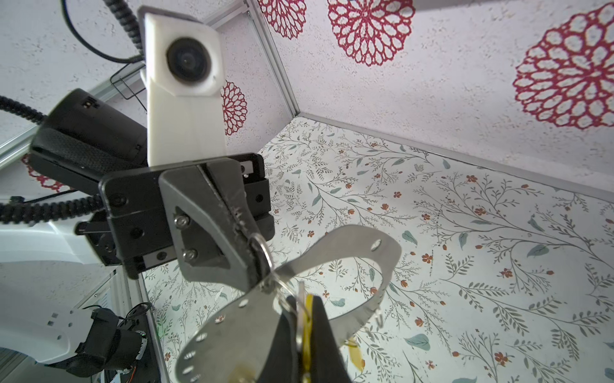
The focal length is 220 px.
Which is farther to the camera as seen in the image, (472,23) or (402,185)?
(402,185)

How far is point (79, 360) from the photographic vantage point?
357 millimetres

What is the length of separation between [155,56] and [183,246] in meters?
0.09

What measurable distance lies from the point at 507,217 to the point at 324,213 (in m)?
0.34

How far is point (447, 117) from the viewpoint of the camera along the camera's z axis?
488 millimetres

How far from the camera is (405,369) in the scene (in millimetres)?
309

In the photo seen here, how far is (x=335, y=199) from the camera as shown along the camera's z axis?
21.07 inches

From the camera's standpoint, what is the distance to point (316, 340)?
68mm

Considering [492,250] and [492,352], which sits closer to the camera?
[492,352]

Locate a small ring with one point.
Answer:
(263, 246)

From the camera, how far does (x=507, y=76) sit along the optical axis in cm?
36.9

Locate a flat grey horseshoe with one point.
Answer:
(349,237)

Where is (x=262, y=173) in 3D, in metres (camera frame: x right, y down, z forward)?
(-0.036, -0.010, 0.180)

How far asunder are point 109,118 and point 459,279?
48.2 cm

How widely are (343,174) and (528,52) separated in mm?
382

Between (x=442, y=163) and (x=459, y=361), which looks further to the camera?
(x=442, y=163)

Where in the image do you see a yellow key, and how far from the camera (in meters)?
[309, 315], 0.079 meters

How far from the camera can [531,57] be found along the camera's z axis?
1.098 ft

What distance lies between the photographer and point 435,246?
39.1 cm

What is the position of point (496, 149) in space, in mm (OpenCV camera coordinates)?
(407, -74, 456)
